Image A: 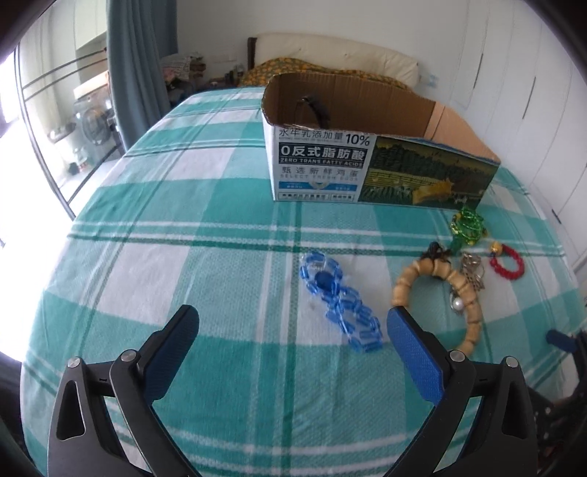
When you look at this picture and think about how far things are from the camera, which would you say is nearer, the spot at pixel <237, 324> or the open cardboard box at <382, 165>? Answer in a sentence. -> Pretty sure it's the spot at pixel <237, 324>.
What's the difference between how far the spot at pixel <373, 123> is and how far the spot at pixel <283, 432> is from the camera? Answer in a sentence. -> Depth difference is 23.2 cm.
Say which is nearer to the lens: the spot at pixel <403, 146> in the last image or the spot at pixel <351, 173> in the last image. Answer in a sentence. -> The spot at pixel <403, 146> in the last image is in front.
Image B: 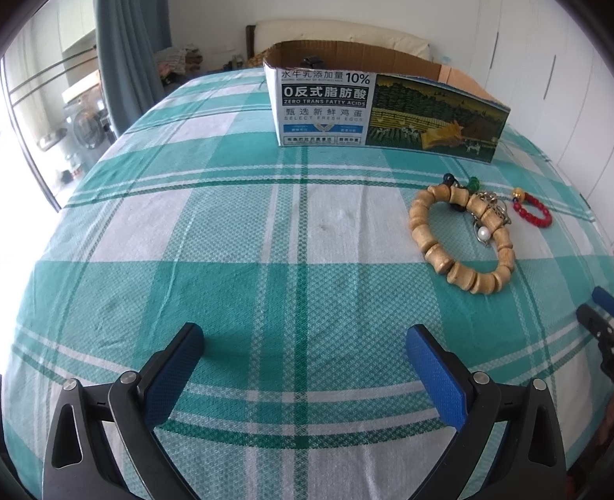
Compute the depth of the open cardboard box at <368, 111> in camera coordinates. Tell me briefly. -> 19.3 cm, roughly.
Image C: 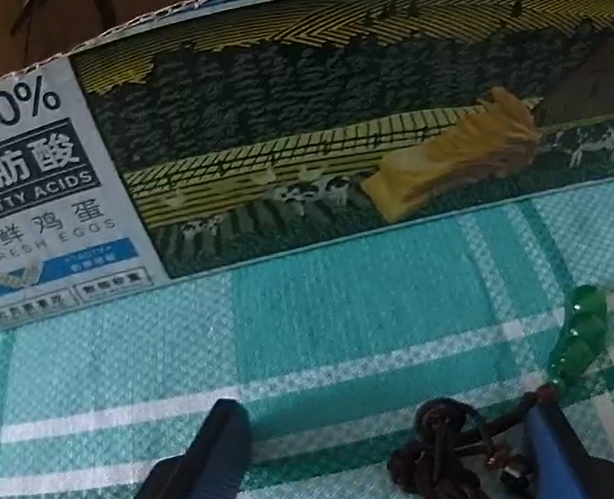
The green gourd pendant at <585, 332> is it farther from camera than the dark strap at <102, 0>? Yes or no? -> No.
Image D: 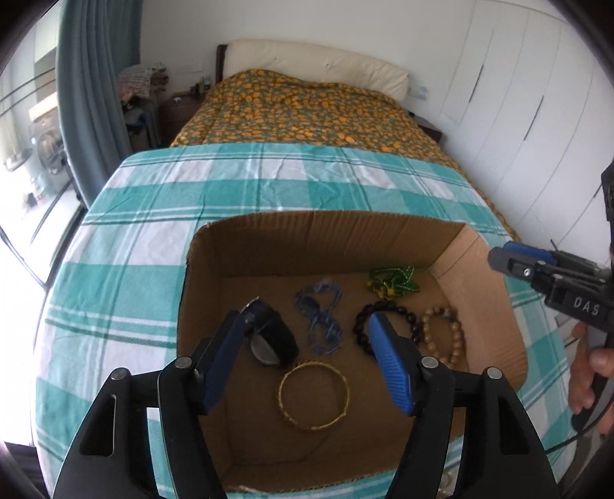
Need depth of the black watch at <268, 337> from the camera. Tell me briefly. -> 15.6 cm.
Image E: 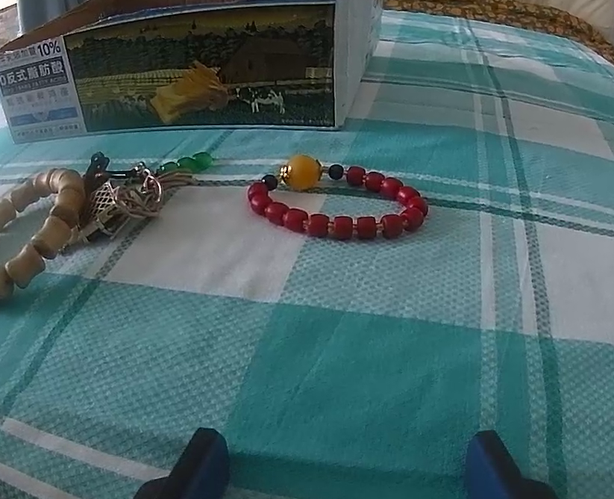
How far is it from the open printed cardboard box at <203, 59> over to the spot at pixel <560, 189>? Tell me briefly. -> 21.9 cm
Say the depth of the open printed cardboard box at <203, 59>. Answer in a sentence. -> It's about 25.9 cm away.
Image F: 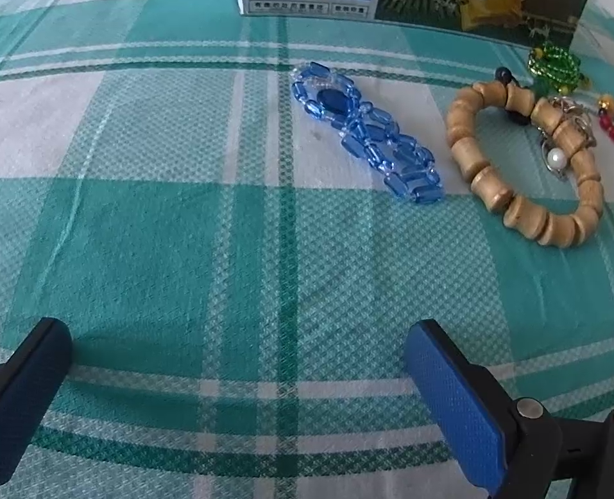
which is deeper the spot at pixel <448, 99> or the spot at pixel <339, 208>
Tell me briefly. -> the spot at pixel <448, 99>
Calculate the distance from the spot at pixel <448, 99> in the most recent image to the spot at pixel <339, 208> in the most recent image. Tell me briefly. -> Roughly 10.2 cm in a straight line.
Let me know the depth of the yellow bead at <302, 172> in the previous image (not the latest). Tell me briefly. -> 21.6 cm or so.
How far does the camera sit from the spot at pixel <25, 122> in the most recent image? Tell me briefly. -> About 14.3 cm from the camera.
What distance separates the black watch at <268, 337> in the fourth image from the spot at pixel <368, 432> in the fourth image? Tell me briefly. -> About 13.1 cm apart.
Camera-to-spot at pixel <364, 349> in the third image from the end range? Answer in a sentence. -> That's 21.7 cm.
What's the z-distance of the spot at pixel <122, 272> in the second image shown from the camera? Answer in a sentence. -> It's roughly 12.9 cm from the lens.
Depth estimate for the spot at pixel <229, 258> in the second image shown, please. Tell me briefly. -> 13.9 cm.
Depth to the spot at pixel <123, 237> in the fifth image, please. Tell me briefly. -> Roughly 20.0 cm from the viewpoint.
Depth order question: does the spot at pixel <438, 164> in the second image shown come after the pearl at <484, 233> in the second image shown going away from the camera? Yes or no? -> Yes.
